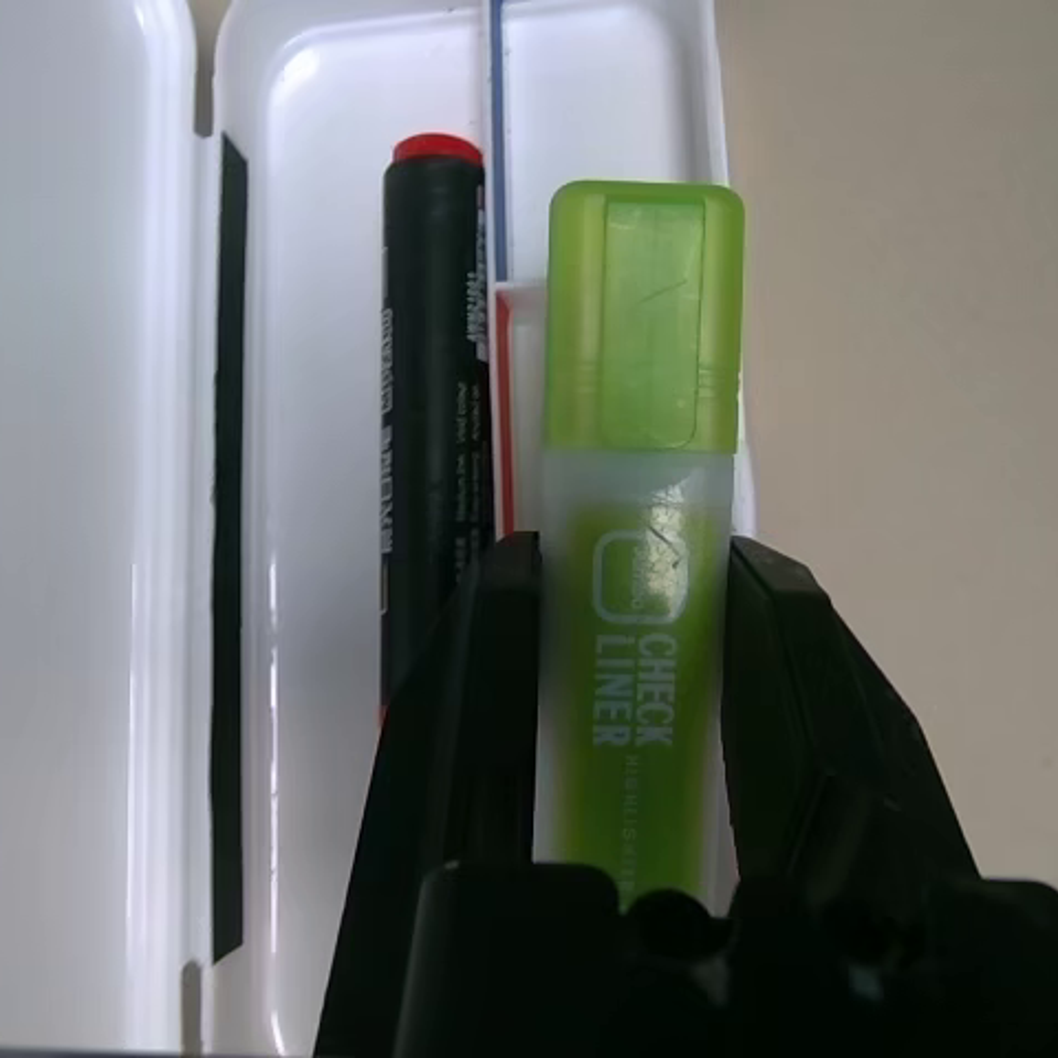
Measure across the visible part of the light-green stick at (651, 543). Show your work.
Actual size ≈ 2.3 cm
Edges: (540, 540), (728, 546)
Size in the image = √((728 − 540)² + (546 − 540)²) = 188 px
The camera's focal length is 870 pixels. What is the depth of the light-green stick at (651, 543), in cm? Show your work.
Depth = focal length × actual size ÷ size in the image = 870 × 2.3 ÷ 188 = 10.6 cm
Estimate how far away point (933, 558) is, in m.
0.141
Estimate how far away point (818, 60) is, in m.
0.153
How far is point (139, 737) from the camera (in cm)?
13.5
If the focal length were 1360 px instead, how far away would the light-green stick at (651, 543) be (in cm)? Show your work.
Depth = focal length × actual size ÷ size in the image = 1360 × 2.3 ÷ 188 = 16.6 cm
